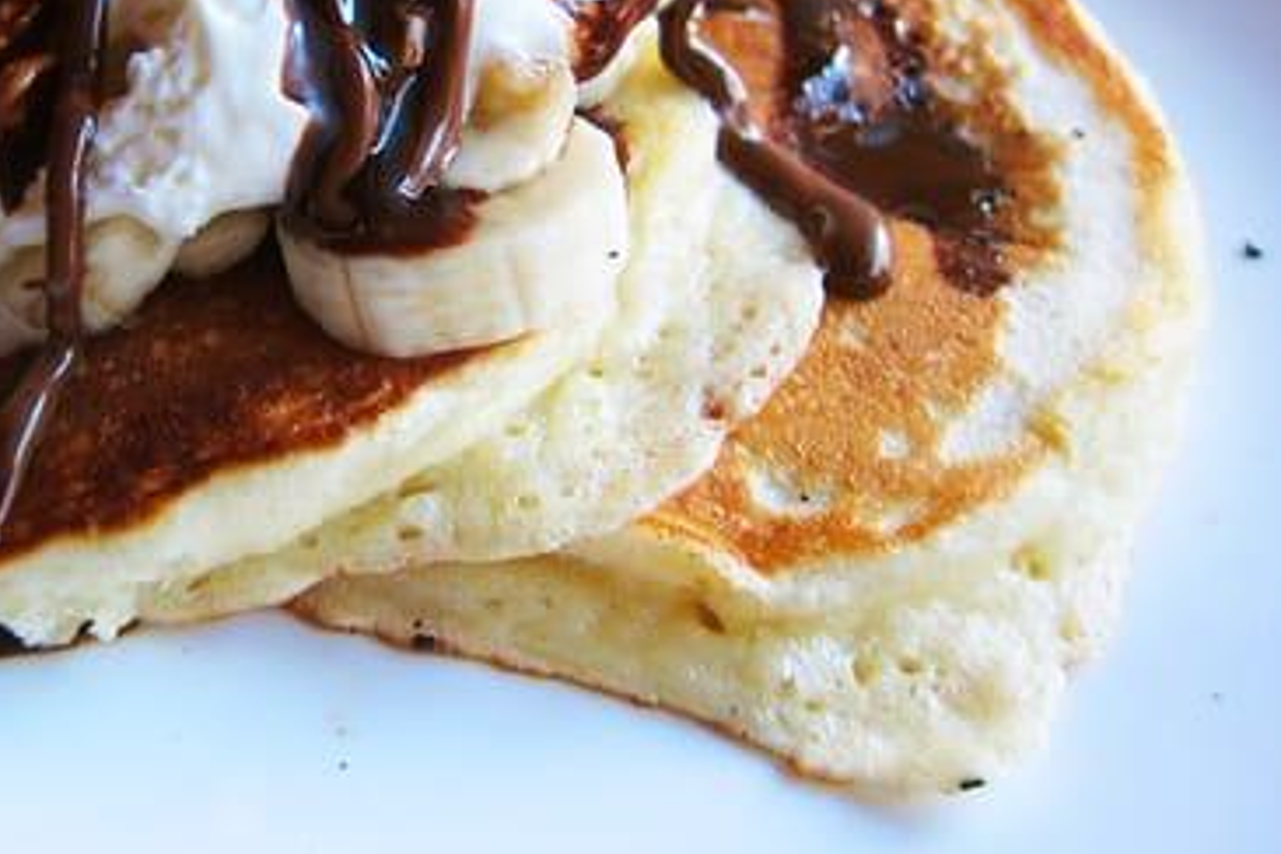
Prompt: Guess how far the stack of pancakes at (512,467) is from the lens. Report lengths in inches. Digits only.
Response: 9.7

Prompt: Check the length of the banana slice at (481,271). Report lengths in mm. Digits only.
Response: 30

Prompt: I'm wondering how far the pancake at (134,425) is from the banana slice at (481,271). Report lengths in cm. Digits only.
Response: 3.5

